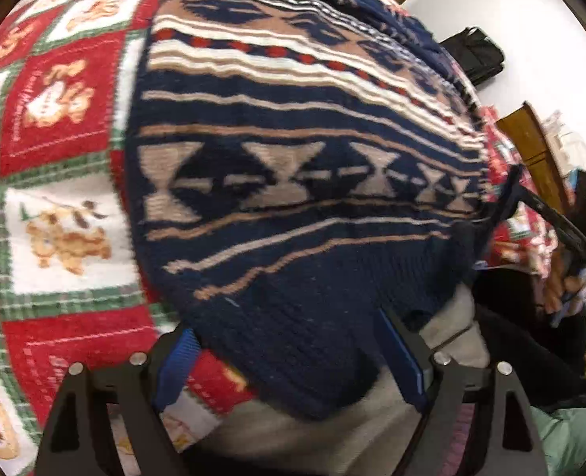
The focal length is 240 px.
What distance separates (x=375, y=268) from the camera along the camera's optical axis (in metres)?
0.166

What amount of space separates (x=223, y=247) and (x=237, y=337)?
0.148 feet

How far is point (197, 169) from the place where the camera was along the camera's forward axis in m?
0.106

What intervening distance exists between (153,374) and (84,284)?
0.062m

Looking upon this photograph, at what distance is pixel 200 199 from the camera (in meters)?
0.112

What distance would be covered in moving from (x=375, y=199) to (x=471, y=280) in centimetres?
16.3

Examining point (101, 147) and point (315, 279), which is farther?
point (315, 279)

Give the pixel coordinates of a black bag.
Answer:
(471, 56)

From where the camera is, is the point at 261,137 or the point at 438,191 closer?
the point at 261,137

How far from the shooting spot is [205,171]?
0.109m

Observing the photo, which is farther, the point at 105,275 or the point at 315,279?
the point at 315,279

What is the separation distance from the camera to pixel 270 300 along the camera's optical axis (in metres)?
0.123

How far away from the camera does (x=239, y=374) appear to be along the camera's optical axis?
0.104 metres

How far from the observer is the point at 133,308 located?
95mm

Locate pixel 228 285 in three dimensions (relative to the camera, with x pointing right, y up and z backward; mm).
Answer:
(-31, -23, -114)

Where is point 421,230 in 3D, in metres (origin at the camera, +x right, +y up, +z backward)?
(0.114, 0.008, -0.195)

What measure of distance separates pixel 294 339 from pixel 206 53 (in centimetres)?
16.4

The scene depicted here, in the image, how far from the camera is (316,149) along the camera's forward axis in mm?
134
